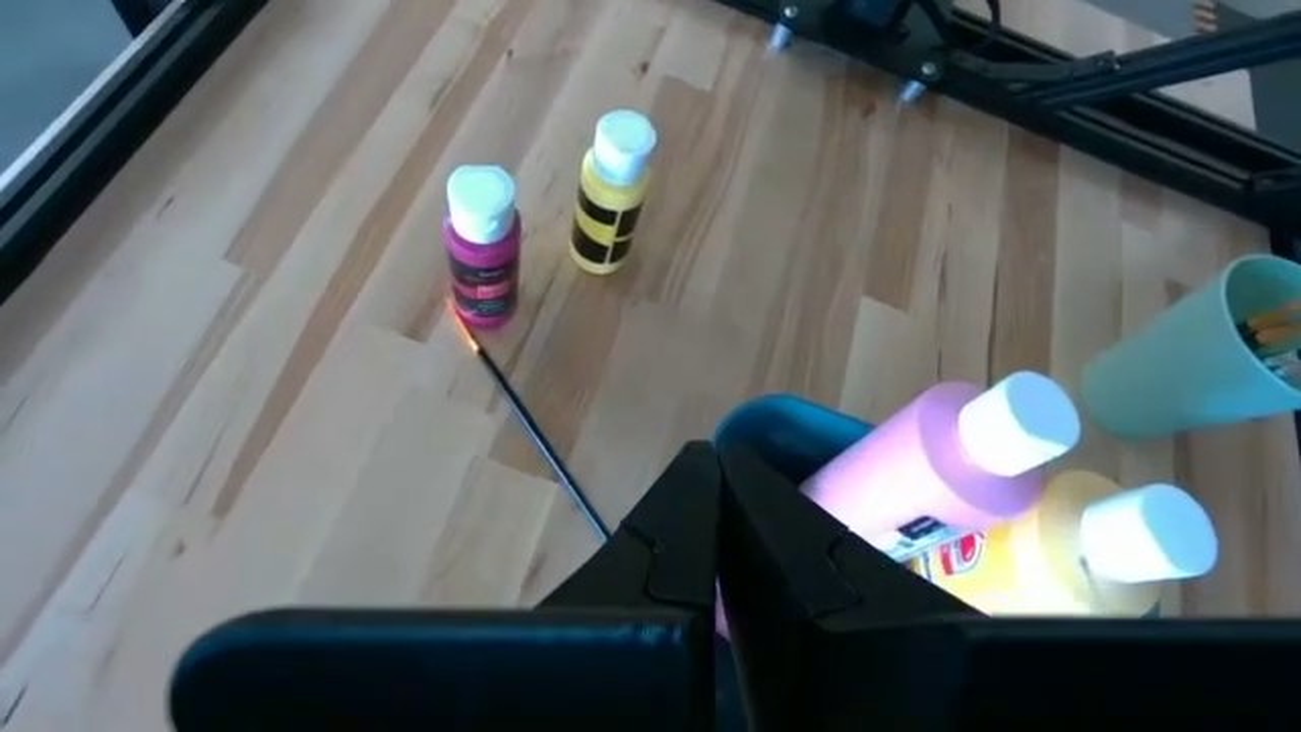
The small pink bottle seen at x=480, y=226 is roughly 30mm across.
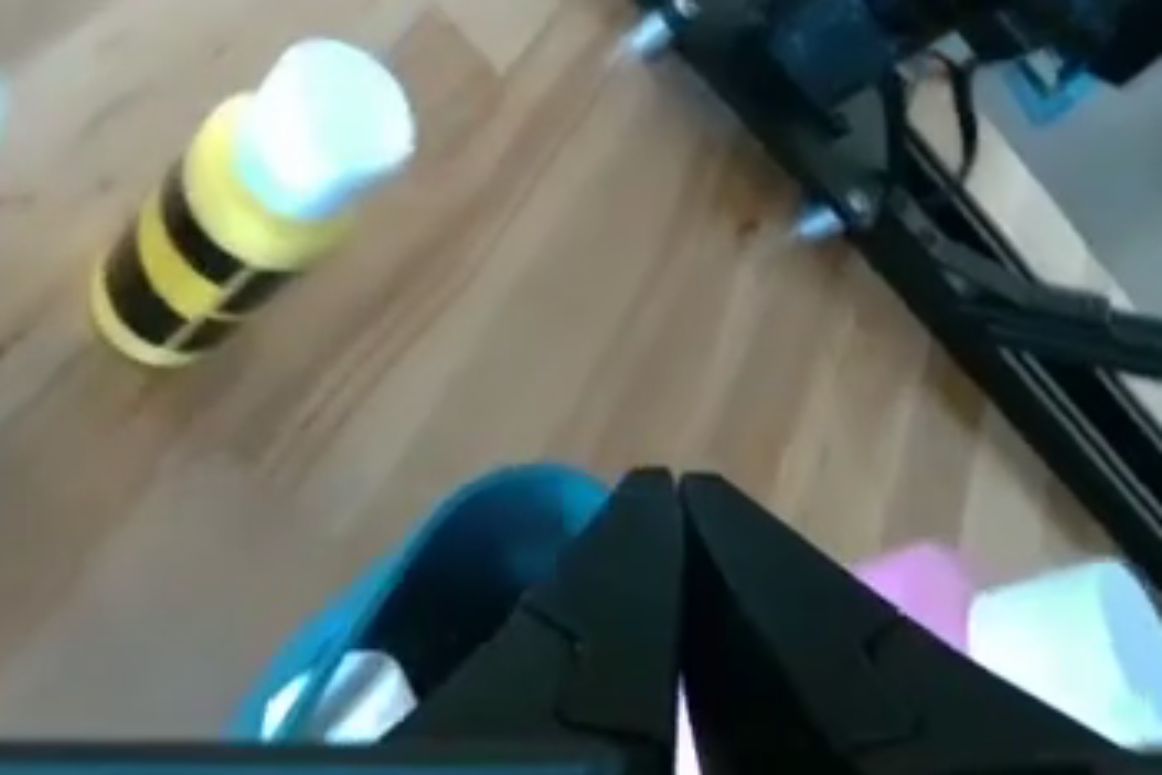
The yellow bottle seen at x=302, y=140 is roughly 31mm across.
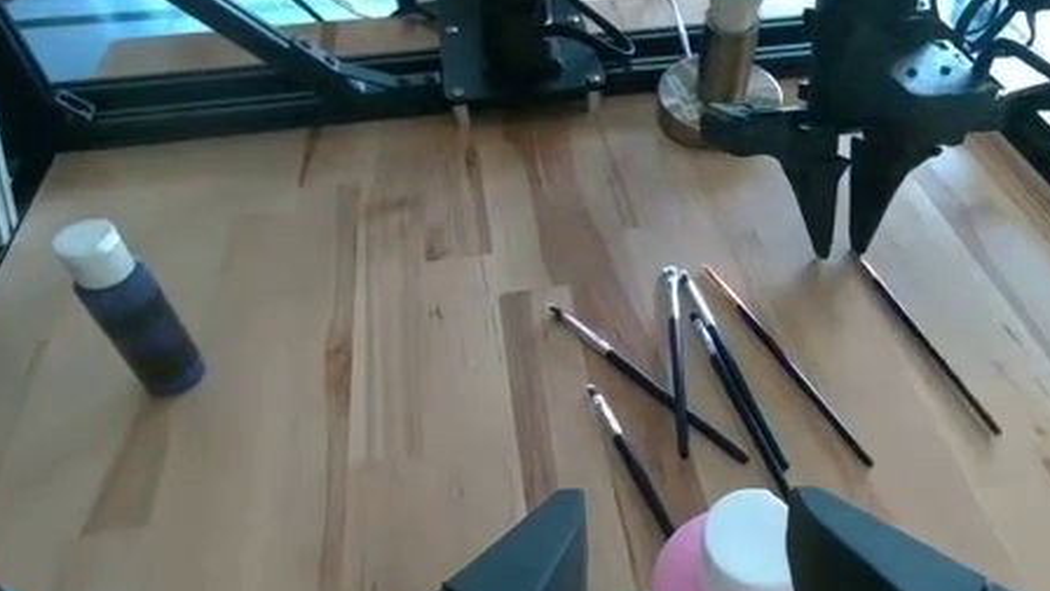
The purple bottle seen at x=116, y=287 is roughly 32mm across.
